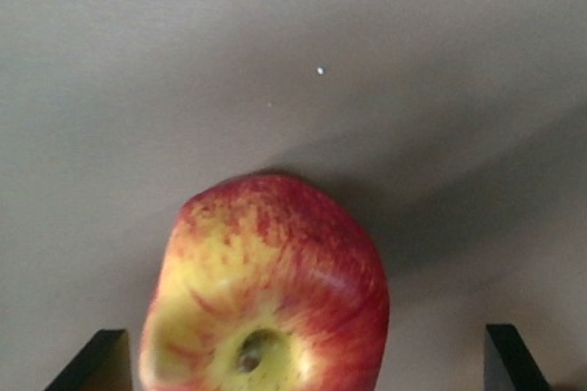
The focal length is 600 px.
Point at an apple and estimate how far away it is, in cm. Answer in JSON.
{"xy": [264, 316], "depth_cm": 14.7}
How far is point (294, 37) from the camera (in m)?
0.193
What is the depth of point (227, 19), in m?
0.190
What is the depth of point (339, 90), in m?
0.197
